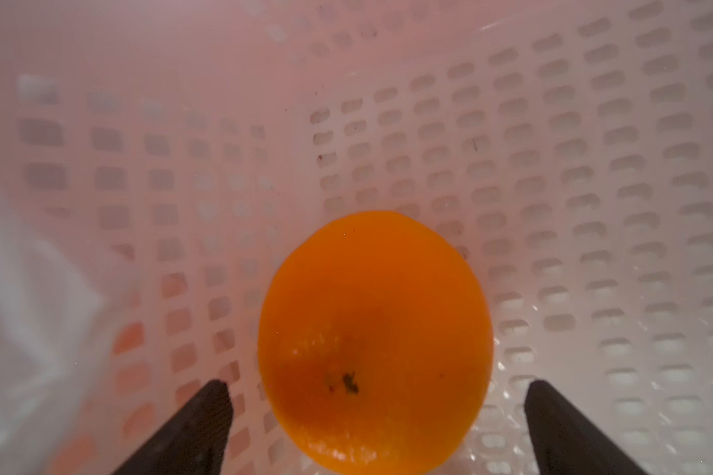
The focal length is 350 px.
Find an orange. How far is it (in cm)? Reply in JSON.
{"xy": [374, 323], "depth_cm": 9.2}
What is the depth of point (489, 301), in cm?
13.5
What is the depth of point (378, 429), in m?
0.093
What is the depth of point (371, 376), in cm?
9.3
